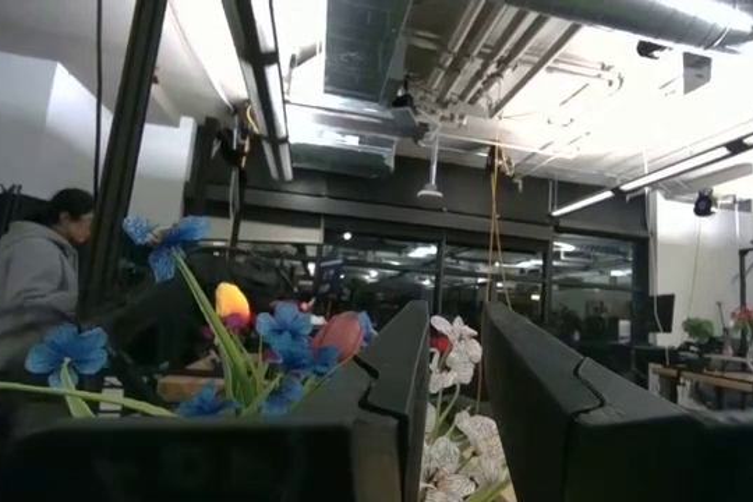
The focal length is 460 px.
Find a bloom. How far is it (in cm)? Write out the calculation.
Location: (70, 347)
Endpoints: (55, 328), (77, 376)
Apparent size = sqrt((77 - 55)^2 + (376 - 328)^2) = 53 px
Real size ≈ 3.0 cm
Depth = focal length * real size / apparent size = 460 * 3.0 / 53 = 26.0 cm
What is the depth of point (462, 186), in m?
5.103
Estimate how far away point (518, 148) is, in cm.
452.4
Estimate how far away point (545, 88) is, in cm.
352.7
